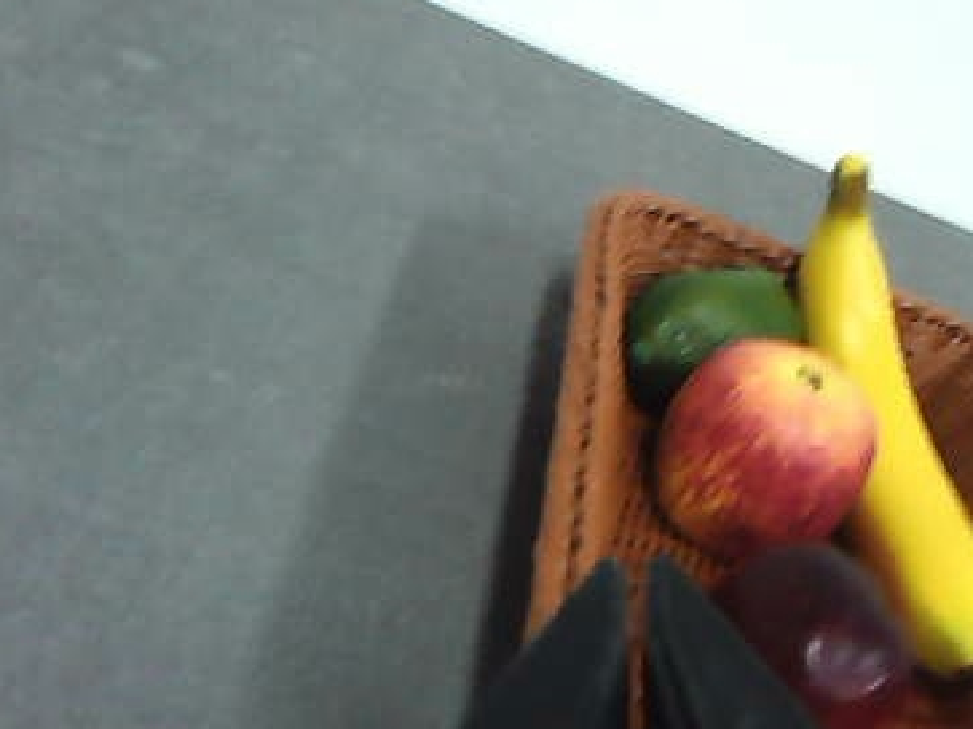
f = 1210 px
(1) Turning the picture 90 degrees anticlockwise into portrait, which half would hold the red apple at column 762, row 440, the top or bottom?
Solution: Top
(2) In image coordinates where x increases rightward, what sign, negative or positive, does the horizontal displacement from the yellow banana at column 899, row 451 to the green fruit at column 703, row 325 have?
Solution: Negative
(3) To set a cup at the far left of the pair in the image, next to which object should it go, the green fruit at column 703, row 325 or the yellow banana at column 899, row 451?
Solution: The green fruit
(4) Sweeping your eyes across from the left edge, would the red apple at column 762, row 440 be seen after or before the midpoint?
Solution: After
